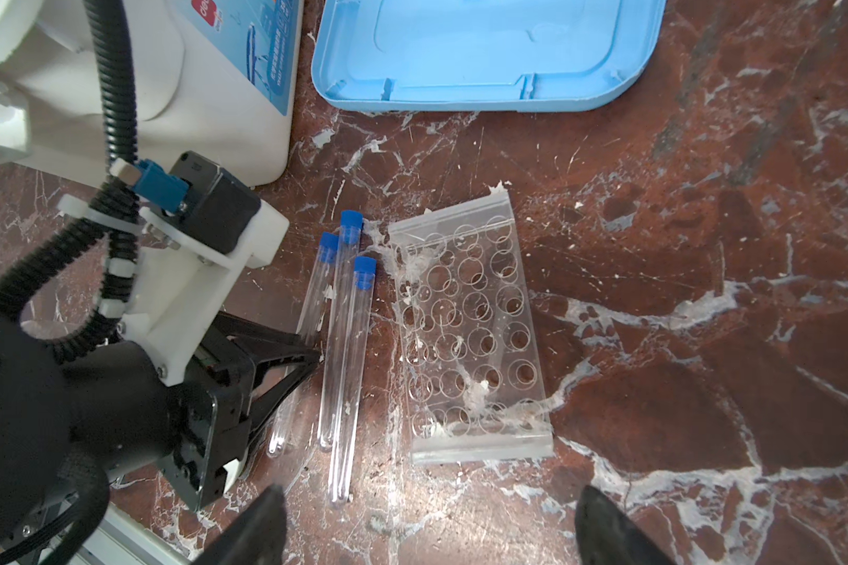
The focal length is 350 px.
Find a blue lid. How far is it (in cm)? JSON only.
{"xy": [531, 47], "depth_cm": 23.7}
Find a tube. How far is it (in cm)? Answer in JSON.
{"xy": [363, 278], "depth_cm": 25.7}
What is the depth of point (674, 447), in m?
0.18
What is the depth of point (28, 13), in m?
0.14
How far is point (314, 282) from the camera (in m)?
0.28
